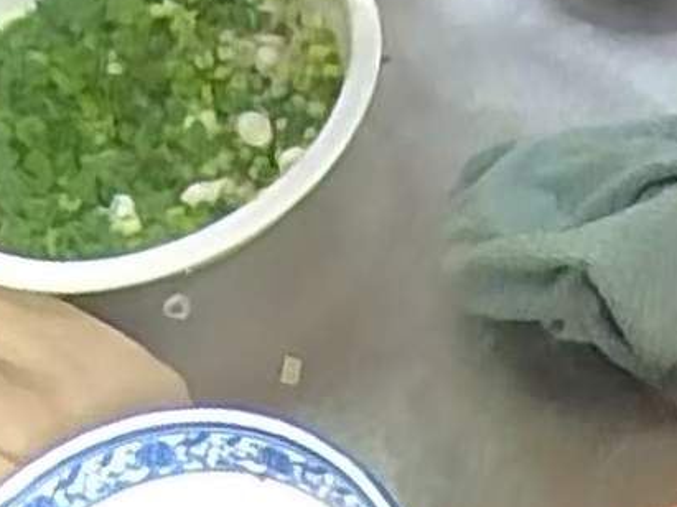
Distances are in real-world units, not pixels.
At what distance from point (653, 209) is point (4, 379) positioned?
0.850 ft

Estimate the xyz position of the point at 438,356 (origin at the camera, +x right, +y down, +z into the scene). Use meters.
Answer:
(0.042, 0.043, 0.528)

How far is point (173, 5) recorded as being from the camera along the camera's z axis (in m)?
0.631

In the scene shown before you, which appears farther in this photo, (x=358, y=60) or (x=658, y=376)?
(x=358, y=60)

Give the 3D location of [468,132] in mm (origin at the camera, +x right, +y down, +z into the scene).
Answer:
(60, -56, 585)

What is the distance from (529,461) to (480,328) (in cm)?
5.8

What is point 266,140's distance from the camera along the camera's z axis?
579 millimetres

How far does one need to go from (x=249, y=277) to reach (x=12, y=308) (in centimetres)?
10.2

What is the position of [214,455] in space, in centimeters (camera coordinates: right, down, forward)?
(-4.3, 7.1, 45.7)

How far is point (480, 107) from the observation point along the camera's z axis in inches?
23.41

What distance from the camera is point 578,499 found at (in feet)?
1.643

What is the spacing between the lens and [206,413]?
17.75 inches

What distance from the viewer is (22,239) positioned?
536 mm

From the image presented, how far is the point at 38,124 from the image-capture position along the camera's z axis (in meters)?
0.604

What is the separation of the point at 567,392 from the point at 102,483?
18.3 cm

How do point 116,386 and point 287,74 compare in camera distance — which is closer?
point 116,386

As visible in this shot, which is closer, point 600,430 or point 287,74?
point 600,430

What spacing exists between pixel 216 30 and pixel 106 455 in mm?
246

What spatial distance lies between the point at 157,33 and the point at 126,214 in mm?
112

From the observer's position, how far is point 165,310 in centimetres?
57.6

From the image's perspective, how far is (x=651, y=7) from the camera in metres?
0.615
